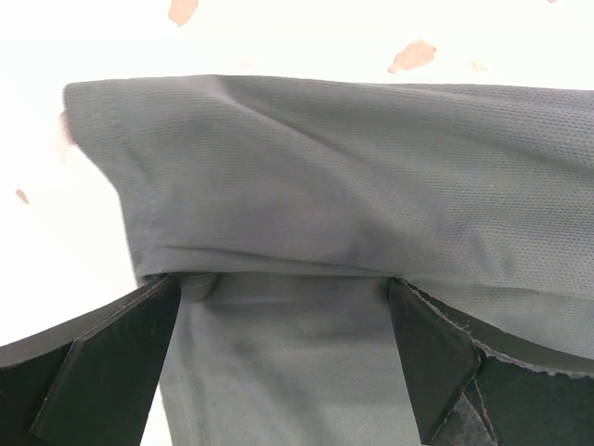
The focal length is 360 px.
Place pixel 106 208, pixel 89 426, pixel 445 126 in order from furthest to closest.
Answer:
pixel 106 208, pixel 445 126, pixel 89 426

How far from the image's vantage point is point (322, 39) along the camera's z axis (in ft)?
0.451

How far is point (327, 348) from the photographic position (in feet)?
0.551

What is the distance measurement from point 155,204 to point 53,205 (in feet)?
0.181

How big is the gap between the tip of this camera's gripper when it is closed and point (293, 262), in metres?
0.011

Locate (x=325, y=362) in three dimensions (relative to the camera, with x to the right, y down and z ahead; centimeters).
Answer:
(1.0, 6.4, 17.0)

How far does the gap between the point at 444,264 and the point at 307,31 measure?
0.104m

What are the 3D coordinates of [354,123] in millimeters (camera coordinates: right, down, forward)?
(19, -38, 135)

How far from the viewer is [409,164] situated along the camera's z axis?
13.7 cm

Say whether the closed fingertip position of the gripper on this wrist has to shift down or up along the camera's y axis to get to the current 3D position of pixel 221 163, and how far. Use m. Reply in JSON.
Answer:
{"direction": "up", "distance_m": 0.049}

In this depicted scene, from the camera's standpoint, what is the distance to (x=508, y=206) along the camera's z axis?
0.438 ft

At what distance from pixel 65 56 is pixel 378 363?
0.628 feet

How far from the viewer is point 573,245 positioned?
13.4cm

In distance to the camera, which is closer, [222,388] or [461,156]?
[461,156]

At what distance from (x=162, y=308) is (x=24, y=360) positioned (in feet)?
0.203

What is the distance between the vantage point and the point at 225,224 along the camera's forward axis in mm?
148

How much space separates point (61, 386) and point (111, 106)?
0.102m

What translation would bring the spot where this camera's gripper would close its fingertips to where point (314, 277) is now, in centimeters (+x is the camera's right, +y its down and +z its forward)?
(1.3, -0.2, 1.0)

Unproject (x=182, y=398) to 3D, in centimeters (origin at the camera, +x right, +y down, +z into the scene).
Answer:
(-6.2, 8.8, 18.4)

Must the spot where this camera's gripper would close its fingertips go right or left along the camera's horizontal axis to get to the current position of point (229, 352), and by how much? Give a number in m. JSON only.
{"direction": "left", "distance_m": 0.027}

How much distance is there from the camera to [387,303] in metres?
0.159

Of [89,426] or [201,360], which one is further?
[201,360]

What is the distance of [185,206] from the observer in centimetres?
15.0

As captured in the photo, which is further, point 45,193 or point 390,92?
point 45,193

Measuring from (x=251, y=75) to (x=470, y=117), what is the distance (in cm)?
8.2

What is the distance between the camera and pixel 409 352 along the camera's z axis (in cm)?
12.0

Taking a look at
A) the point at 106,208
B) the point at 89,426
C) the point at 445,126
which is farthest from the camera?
the point at 106,208
